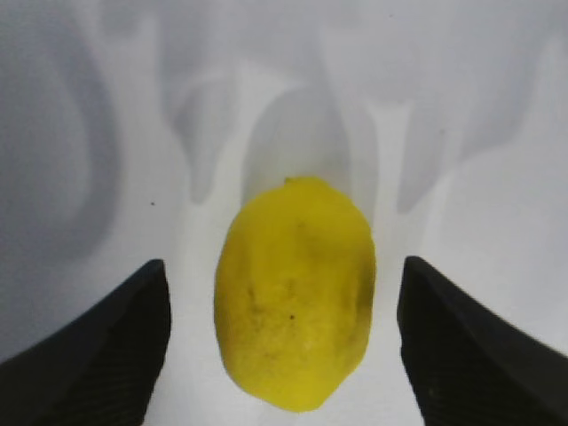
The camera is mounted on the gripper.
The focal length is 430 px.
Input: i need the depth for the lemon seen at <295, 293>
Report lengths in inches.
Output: about 4.2 inches
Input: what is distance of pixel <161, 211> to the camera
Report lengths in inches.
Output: about 5.9 inches
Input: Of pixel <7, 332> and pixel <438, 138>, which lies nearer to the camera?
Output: pixel <438, 138>
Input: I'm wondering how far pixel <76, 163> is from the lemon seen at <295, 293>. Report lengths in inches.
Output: about 3.6 inches
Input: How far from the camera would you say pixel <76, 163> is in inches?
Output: about 5.9 inches
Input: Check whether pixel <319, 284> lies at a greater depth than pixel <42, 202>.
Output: no
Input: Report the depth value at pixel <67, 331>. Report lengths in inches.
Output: about 3.2 inches
